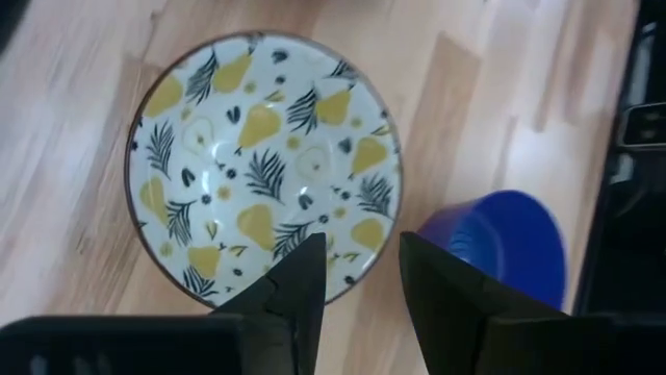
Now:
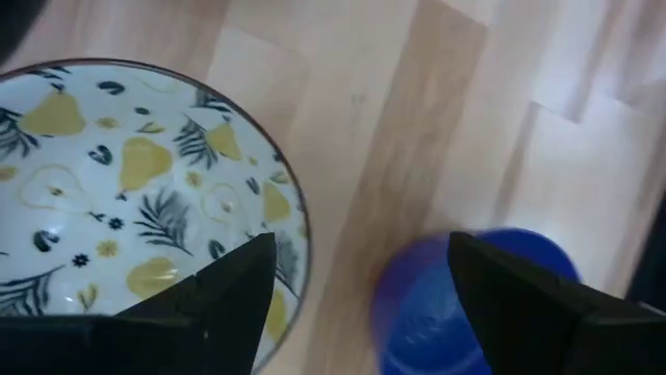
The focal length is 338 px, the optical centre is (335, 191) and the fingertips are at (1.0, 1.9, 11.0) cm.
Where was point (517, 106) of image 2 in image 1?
[501, 118]
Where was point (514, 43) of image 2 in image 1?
[498, 73]
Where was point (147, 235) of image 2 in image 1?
[253, 186]
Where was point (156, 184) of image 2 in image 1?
[264, 145]
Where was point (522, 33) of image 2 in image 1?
[502, 67]
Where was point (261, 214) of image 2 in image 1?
[349, 168]
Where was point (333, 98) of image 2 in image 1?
[384, 97]
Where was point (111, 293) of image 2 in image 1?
[227, 228]
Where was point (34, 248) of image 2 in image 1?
[182, 181]
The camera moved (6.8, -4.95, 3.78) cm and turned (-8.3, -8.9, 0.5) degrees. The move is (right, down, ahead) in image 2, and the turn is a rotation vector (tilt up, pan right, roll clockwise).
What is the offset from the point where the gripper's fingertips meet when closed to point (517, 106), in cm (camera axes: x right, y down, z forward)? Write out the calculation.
Match in image 1: (501, 118)
Lens distortion: small
With the camera's turn undone = (501, 118) rotated by (8.3, 8.9, -0.5) degrees = (581, 52)
Parallax in x = 581 - 517 = 64 px
Pixels from centre = 581 - 335 = 246 px
Depth = (focal length * move right - pixels from centre * move ahead) / parallax = (338 * 6.8 - 246 * 3.78) / 64 = (2298.4 - 929.88) / 64 = 1368.52 / 64 = 21.4 cm
Right of the camera: about 11.7 cm
Down from the camera: about -5.4 cm
From the fingertips = (right, down, depth) - fingertips = (11.7, -5.4, 21.4) - (1.0, 1.9, 11.0) = (10.7, -7.3, 10.4) cm
Would closing now pinch that exact spot? no
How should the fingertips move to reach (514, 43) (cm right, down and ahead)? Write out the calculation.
Match in image 1: (498, 73)
Lens distortion: small
With the camera's turn undone = (498, 73) rotated by (8.3, 8.9, -0.5) degrees = (582, -3)
Parallax in x = 582 - 514 = 68 px
Pixels from centre = 582 - 335 = 247 px
Depth = (focal length * move right - pixels from centre * move ahead) / parallax = (338 * 6.8 - 247 * 3.78) / 68 = (2298.4 - 933.66) / 68 = 1364.74 / 68 = 20.1 cm
Right of the camera: about 10.8 cm
Down from the camera: about -8.9 cm
From the fingertips = (right, down, depth) - fingertips = (10.8, -8.9, 20.1) - (1.0, 1.9, 11.0) = (9.8, -10.8, 9.1) cm
Would closing now pinch that exact spot? no
